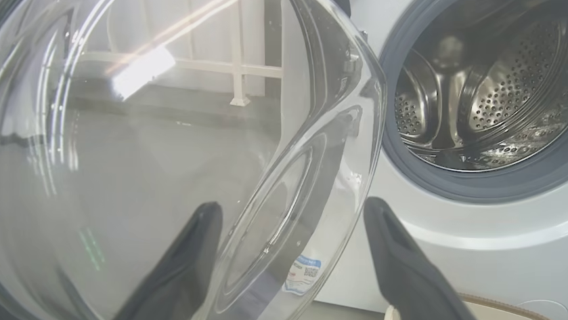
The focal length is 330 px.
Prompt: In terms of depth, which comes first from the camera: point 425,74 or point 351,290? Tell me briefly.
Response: Point 351,290 is closer to the camera.

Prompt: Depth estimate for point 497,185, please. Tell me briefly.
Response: 18.8 inches from the camera.

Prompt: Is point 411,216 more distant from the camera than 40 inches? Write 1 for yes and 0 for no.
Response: 0

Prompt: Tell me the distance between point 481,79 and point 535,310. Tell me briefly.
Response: About 17.4 inches, straight-line.

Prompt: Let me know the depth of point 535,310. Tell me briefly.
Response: About 21.7 inches.

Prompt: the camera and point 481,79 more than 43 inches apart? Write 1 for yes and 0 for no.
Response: 0

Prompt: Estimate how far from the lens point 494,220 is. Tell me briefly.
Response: Roughly 19.8 inches.

